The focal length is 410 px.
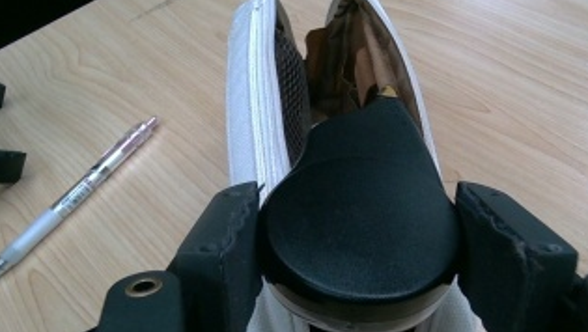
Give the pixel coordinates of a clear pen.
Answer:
(70, 198)

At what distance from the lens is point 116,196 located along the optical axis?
0.283m

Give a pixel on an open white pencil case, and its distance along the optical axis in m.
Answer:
[252, 105], 0.151 m

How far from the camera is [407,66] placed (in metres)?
0.157

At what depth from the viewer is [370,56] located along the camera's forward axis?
0.605ft

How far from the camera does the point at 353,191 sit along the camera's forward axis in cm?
9.2

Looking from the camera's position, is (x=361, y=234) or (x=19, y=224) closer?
(x=361, y=234)

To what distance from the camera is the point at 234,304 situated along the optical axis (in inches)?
2.86

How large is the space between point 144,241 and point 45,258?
0.209 feet

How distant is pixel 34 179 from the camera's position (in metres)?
0.306

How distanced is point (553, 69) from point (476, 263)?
27.8 cm

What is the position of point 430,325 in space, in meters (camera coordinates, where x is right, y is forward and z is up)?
(0.031, 0.089, -0.037)

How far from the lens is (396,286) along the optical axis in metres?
0.075

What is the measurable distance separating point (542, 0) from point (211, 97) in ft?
0.970

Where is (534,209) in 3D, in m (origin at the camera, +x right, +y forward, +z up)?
(0.141, 0.226, -0.026)

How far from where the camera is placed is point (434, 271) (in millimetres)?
77

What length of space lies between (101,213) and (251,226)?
0.226 metres

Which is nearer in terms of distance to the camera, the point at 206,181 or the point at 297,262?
the point at 297,262

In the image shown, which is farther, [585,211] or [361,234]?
[585,211]
